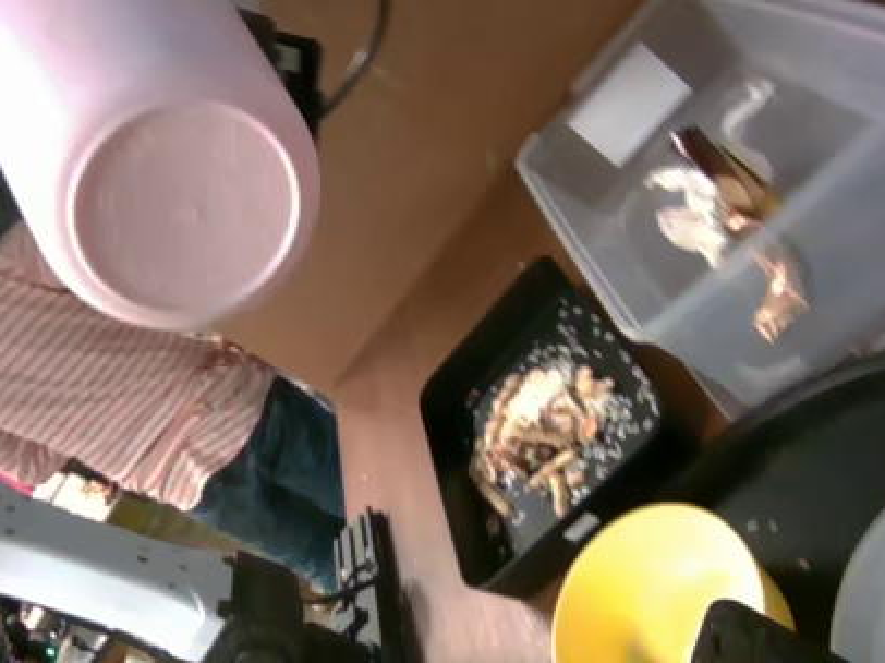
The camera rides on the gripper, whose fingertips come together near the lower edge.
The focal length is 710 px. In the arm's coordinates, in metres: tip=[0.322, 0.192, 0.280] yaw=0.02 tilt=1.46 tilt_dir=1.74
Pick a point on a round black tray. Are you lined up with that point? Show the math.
Round black tray: at (814, 461)
Spot straight below the gripper: below the picture
Error right in the picture ≈ 0.014 m
Error up in the picture ≈ 0.216 m
Picture right, in the arm's axes = (cos(yaw), sin(yaw)) = (cos(0.02), sin(0.02)) = (1.000, 0.020)
Picture up, in the arm's axes = (-sin(yaw), cos(yaw)) = (-0.020, 1.000)
Move = error right × picture right + error up × picture up = 0.014 × (1.000, 0.020) + 0.216 × (-0.020, 1.000) = (0.010, 0.216) m
Goal = tip + move = (0.322, 0.192) + (0.010, 0.216) = (0.332, 0.408) m
Length of the move = √(0.010² + 0.216²) = 0.216 m
Lined up (within 0.02 m)? 0.216 ≥ 0.02, so no
